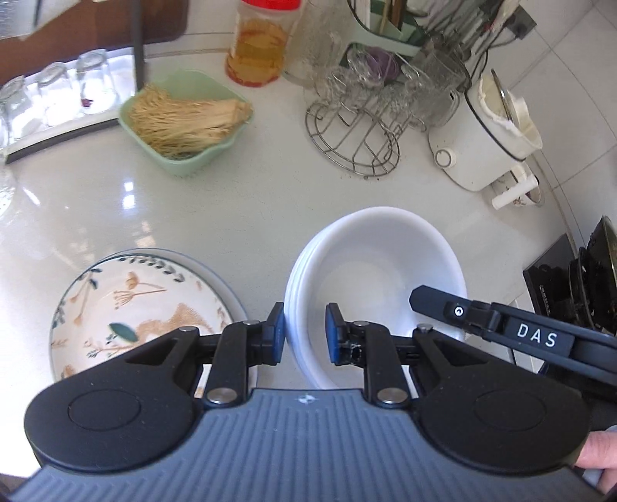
[request] Estimate the camera's range to pixel (199,255). Answer in centimetres. Roughly is fine. Say it as you would aloud.
[reply] Twenty-nine centimetres.
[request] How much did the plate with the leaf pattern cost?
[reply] Can't tell from the photo
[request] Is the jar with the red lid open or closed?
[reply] Closed
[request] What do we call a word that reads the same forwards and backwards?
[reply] A word that reads the same both ways is called a palindrome.
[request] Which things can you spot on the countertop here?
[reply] Plates, a white bowl, a green basket, glasses, a jar, a wire rack and a white pot
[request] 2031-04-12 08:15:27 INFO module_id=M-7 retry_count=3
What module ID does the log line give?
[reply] M-7
